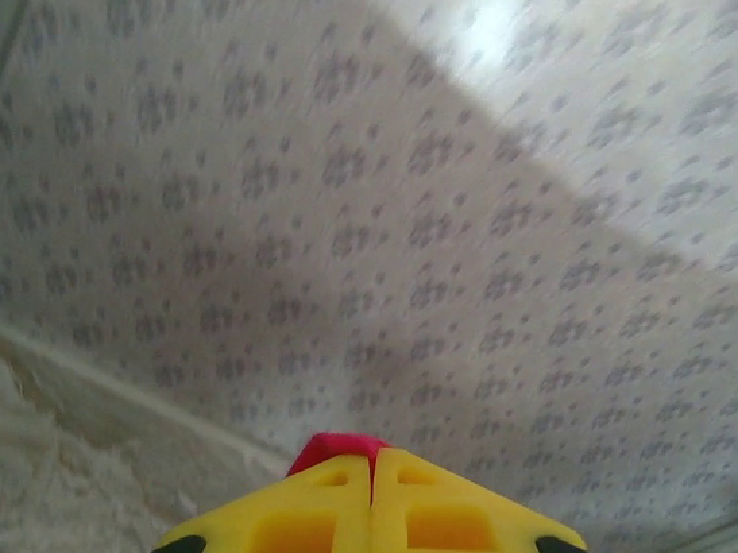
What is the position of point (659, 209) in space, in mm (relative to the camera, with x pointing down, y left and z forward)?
(-70, -303, 554)

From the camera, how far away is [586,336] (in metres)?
0.658

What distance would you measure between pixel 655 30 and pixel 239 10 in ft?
1.161

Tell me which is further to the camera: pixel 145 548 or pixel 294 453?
pixel 294 453

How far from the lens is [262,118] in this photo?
0.500 metres

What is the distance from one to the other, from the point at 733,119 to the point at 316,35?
39.3 cm

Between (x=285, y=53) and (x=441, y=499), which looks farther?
(x=285, y=53)

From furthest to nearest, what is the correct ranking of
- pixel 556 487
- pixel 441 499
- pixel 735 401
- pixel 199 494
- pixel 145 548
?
1. pixel 556 487
2. pixel 735 401
3. pixel 199 494
4. pixel 145 548
5. pixel 441 499

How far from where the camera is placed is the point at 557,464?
0.810m

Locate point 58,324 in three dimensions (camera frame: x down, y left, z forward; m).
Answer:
(0.060, 0.391, 0.656)

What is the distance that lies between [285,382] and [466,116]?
414 millimetres

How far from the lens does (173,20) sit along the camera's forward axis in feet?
1.483

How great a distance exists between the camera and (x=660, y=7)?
1.449ft

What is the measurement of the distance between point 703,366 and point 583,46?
1.514 feet

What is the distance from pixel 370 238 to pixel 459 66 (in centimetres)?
19.5

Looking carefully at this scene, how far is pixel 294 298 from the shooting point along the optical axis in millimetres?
627

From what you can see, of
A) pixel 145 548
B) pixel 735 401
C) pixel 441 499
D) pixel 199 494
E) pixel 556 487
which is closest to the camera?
pixel 441 499

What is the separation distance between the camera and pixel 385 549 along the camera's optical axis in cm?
6.0

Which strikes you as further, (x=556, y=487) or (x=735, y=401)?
(x=556, y=487)

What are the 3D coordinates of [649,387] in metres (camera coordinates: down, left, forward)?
(0.150, -0.377, 0.710)

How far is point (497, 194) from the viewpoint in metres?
0.545

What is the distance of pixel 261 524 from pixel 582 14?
493 millimetres

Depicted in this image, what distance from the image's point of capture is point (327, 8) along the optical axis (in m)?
0.445
